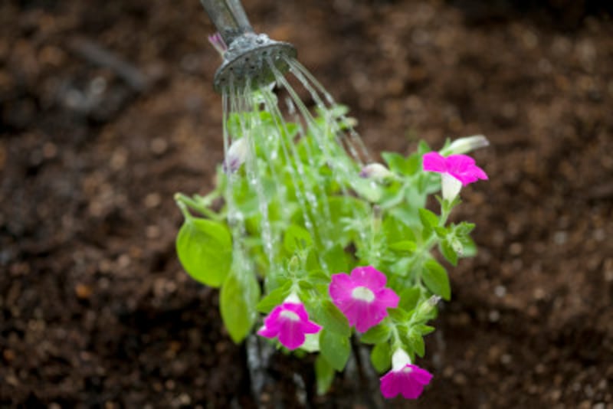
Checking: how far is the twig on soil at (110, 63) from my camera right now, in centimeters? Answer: 107.0 cm
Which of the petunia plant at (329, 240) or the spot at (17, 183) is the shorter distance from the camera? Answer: The petunia plant at (329, 240)
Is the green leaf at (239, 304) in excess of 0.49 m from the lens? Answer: Yep
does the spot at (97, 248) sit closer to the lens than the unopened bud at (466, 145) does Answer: Nope
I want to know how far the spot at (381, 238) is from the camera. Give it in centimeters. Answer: 72.7 cm
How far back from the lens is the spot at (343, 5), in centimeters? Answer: 111.6 cm
